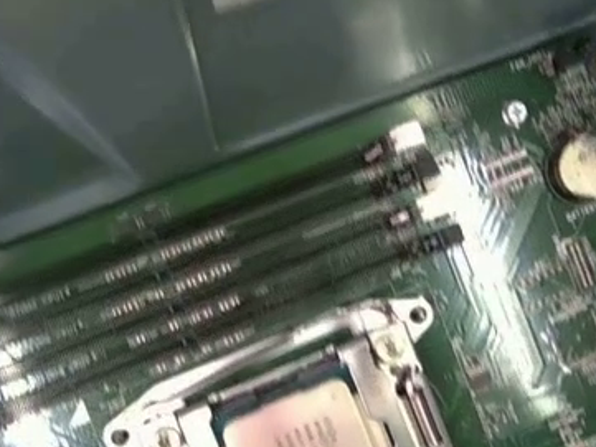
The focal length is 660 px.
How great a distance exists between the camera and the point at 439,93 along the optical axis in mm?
203

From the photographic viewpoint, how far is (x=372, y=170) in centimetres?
19.5

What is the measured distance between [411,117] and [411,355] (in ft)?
0.235

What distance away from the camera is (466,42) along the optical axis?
17.4cm

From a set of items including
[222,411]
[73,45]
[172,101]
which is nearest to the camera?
[73,45]

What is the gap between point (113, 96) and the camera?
0.113 metres

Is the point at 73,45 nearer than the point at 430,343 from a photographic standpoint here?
Yes

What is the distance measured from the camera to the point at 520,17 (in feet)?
0.560

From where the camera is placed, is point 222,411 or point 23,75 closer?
point 23,75

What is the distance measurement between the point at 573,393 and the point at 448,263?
0.057 m

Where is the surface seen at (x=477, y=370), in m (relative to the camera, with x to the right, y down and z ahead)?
(0.055, 0.045, 0.196)

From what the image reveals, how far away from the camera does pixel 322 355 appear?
18.7 centimetres

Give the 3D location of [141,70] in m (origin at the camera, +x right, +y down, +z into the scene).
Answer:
(-0.025, -0.024, 0.107)

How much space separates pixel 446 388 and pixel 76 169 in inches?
4.80

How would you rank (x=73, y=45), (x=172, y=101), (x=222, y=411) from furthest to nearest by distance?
1. (x=222, y=411)
2. (x=172, y=101)
3. (x=73, y=45)

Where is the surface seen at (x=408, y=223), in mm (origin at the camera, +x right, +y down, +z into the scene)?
(33, 0, 193)

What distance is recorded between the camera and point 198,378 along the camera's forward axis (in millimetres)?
187

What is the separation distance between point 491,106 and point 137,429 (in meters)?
0.143

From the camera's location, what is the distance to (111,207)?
0.630 ft

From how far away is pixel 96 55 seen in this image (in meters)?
0.095

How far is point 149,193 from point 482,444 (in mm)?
125

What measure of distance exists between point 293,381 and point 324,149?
69 mm

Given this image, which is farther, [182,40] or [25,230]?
[25,230]
